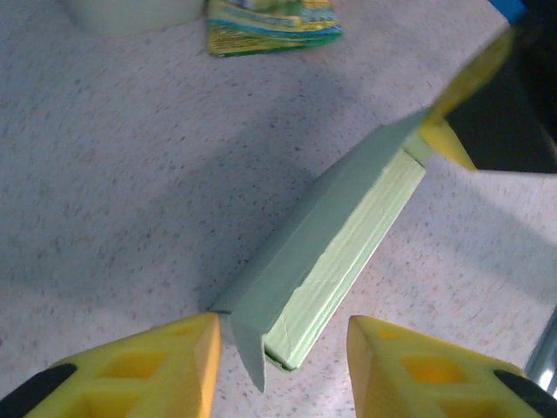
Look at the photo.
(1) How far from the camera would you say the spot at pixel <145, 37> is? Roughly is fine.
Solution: It's about 30 centimetres away.
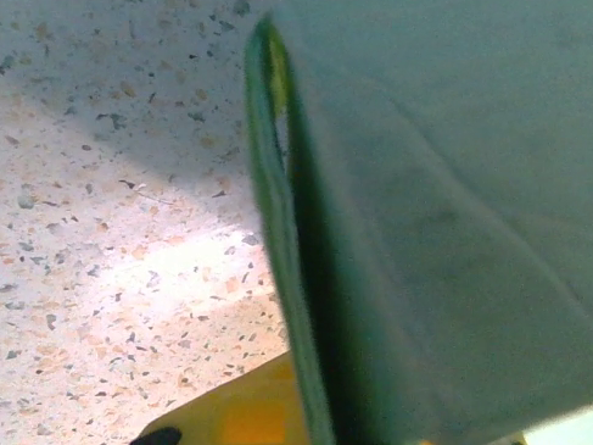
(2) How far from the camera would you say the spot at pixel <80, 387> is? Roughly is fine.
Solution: It's about 14 centimetres away.
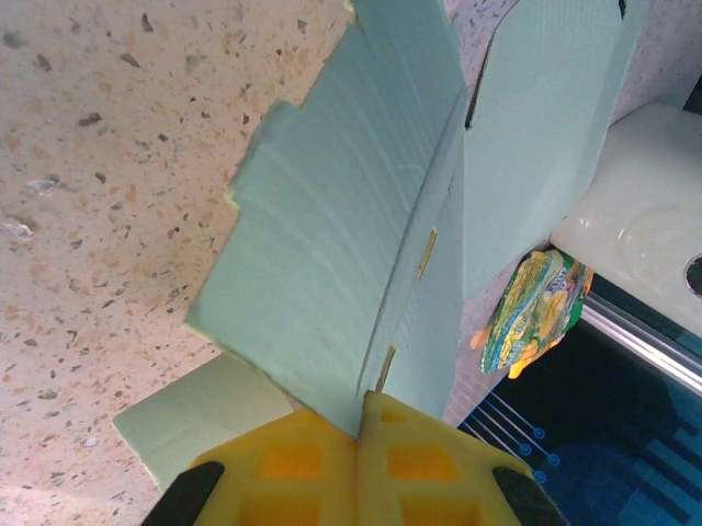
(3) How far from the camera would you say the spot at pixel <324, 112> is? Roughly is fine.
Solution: It's about 11 centimetres away.
